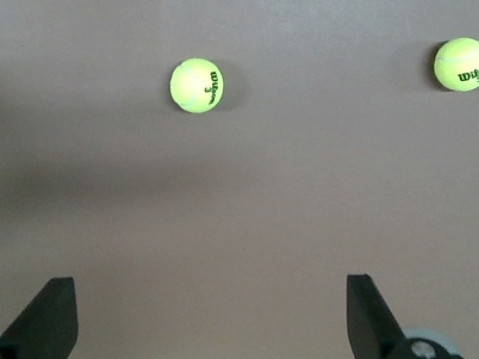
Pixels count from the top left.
the tennis ball at (196, 79) horizontal offset from tool tip:
4.1 centimeters to the left
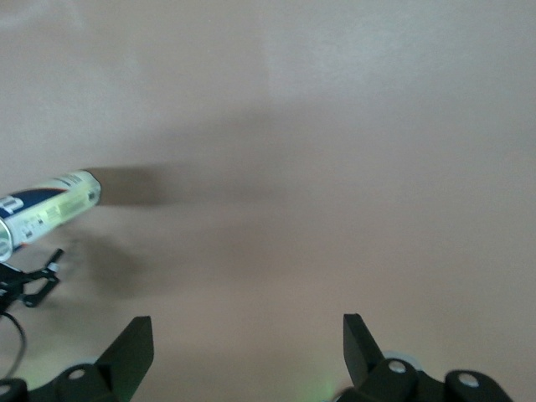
the can horizontal offset from tool tip:
31.6 centimeters to the left
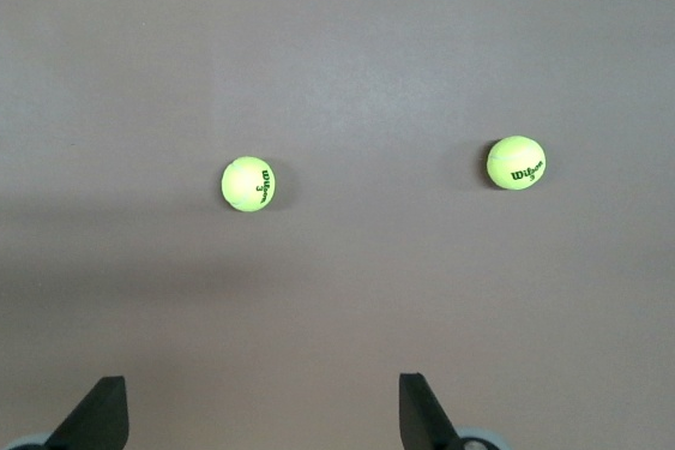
the tennis ball at (247, 179) horizontal offset from tool tip:
4.1 centimeters to the left
